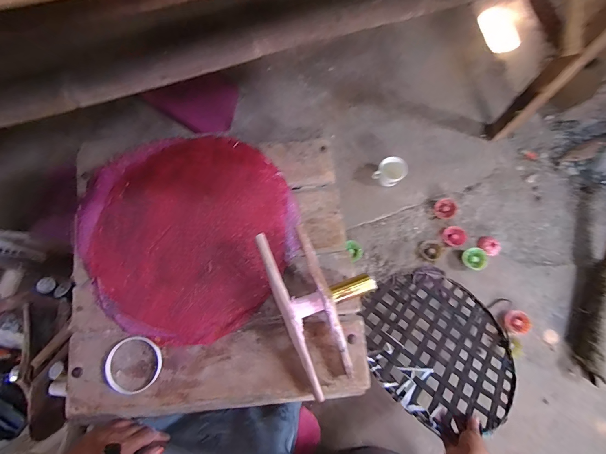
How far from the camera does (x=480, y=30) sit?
1122mm

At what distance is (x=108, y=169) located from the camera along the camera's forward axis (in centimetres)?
58.5

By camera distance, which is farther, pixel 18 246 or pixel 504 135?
pixel 504 135

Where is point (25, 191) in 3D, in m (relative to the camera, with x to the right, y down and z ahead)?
(-0.922, -0.119, 1.001)

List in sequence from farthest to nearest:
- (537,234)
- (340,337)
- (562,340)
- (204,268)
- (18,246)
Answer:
(537,234)
(562,340)
(18,246)
(204,268)
(340,337)

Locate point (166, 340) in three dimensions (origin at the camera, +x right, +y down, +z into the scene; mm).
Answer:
(-239, 198, 526)

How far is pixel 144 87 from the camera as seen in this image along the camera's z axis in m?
0.613

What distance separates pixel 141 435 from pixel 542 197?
47.79 inches

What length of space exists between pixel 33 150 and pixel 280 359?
110.0 cm

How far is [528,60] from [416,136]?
0.520 m

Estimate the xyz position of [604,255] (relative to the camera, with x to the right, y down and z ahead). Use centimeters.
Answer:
(90.7, 8.7, 90.7)

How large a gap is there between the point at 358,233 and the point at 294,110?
46.8cm

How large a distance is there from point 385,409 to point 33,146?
4.491 ft

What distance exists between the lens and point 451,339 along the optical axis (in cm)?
76.2

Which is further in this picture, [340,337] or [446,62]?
[446,62]

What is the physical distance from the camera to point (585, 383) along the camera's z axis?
2.668 feet

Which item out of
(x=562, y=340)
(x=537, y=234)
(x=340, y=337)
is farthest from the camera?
(x=537, y=234)

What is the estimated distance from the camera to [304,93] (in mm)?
1039

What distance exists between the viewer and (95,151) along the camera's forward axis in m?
0.592

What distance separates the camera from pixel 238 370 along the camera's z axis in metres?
0.529

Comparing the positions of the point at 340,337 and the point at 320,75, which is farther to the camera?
the point at 320,75

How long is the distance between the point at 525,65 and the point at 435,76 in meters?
0.346

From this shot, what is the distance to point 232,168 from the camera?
0.605m
